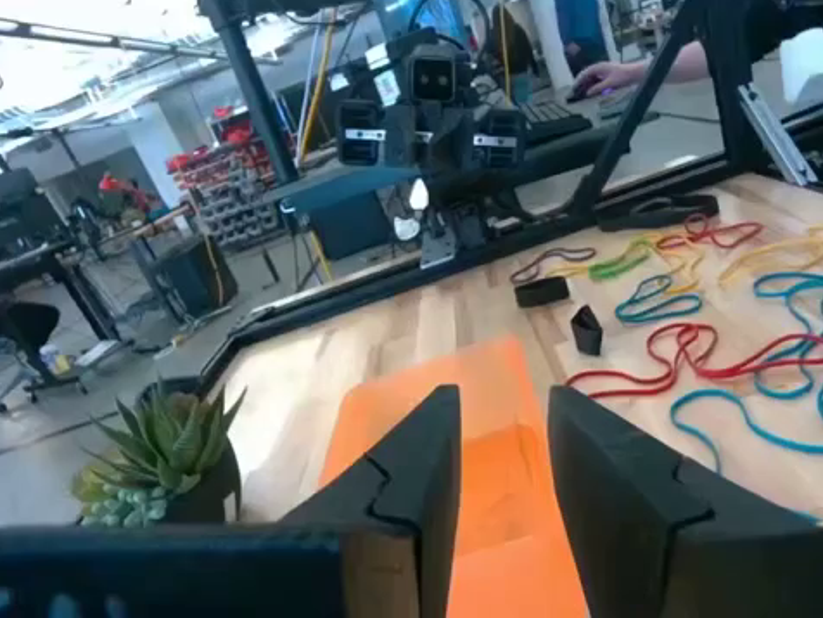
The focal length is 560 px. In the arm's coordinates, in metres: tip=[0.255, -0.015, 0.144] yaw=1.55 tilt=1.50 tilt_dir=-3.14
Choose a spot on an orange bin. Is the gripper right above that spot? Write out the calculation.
Orange bin: pixel (516, 580)
Where the gripper would land: below the picture
Offset right in the picture ≈ -0.032 m
Offset up in the picture ≈ 0.079 m
Picture right, in the arm's axes = (cos(yaw), sin(yaw)) = (cos(1.55), sin(1.55)) = (0.021, 1.000)
Picture up, in the arm's axes = (-sin(yaw), cos(yaw)) = (-1.000, 0.021)
Move = offset right · picture right + offset up · picture up = -0.032 · (0.021, 1.000) + 0.079 · (-1.000, 0.021) = (-0.080, -0.030) m
New position = tip + move = (0.255, -0.015) + (-0.080, -0.030) = (0.175, -0.045) m
Distance to move = √((-0.080)² + (-0.030)²) = 0.085 m
Lined up (within 0.02 m)? 0.085 ≥ 0.02, so no
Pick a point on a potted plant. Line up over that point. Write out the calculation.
Potted plant: pixel (163, 478)
Where the gripper would land: below the picture
Offset right in the picture ≈ -0.243 m
Offset up in the picture ≈ 0.184 m
Picture right, in the arm's axes = (cos(yaw), sin(yaw)) = (cos(1.55), sin(1.55)) = (0.021, 1.000)
Picture up, in the arm's axes = (-sin(yaw), cos(yaw)) = (-1.000, 0.021)
Move = offset right · picture right + offset up · picture up = -0.243 · (0.021, 1.000) + 0.184 · (-1.000, 0.021) = (-0.189, -0.239) m
New position = tip + move = (0.255, -0.015) + (-0.189, -0.239) = (0.066, -0.254) m
Distance to move = √((-0.189)² + (-0.239)²) = 0.305 m
Lined up before the move (within 0.02 m)? 0.305 ≥ 0.02, so no
